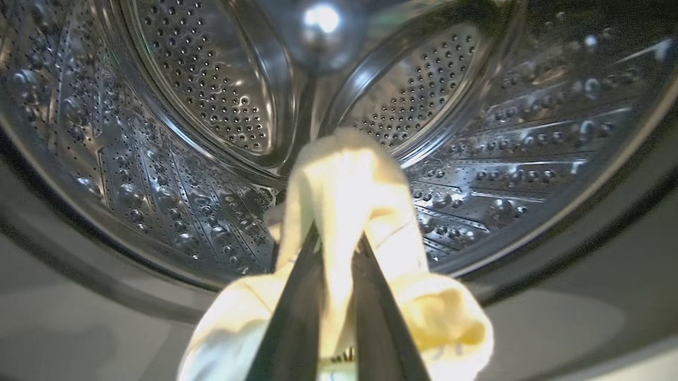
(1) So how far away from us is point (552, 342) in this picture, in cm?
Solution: About 13.1 cm.
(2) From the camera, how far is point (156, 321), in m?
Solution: About 0.143 m.
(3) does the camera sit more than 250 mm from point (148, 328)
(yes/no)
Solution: No.
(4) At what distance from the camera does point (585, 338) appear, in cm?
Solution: About 12.1 cm.
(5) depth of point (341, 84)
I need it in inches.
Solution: About 15.0 in.
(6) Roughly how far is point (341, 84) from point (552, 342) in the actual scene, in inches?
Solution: About 14.1 in.
